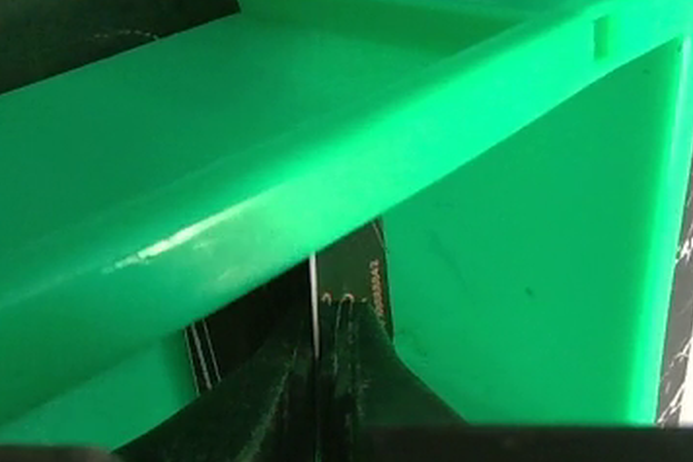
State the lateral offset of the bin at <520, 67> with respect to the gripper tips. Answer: right 2.6cm
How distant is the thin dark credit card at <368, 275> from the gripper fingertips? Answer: roughly 4.3cm
